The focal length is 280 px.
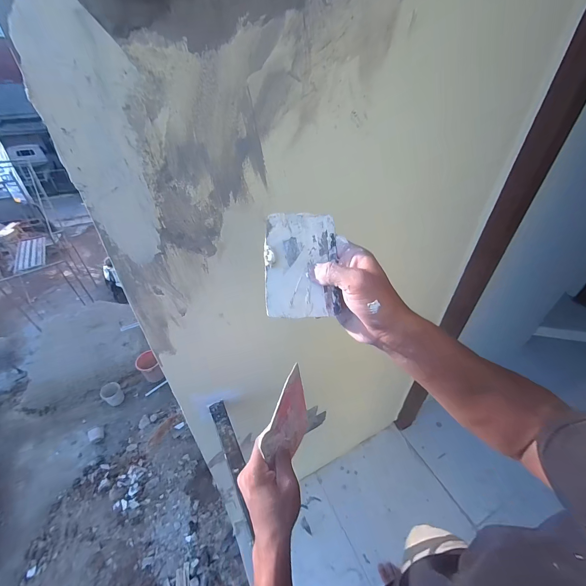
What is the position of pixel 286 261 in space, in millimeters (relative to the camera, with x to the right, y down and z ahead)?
(-7, -35, 306)

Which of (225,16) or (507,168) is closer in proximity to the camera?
(225,16)

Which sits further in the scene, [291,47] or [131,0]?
[291,47]

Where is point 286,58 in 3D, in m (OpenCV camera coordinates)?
(-0.008, -0.295, 0.350)

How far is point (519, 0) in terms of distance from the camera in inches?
23.35

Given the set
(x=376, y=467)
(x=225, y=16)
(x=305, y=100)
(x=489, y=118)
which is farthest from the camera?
(x=376, y=467)

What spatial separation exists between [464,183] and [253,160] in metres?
0.673

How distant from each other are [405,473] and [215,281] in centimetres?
145.2

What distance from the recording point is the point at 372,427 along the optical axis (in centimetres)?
148.8

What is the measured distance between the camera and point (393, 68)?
43.1 centimetres

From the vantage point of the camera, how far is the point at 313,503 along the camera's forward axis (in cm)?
127.5

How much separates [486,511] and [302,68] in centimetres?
172.9

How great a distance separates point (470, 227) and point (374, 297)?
29.60 inches

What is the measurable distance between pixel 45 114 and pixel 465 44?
91.9 centimetres

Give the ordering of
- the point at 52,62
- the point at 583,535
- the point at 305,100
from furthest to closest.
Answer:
the point at 305,100 > the point at 52,62 > the point at 583,535

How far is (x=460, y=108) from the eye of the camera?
713 millimetres

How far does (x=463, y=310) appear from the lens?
98.5 centimetres

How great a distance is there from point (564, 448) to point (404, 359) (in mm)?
162

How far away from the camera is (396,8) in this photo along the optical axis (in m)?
0.379

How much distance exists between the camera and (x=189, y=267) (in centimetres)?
43.9

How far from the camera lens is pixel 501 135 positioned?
682 millimetres

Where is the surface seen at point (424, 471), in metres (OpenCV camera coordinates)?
(0.642, 0.874, 1.382)

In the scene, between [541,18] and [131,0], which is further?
[541,18]
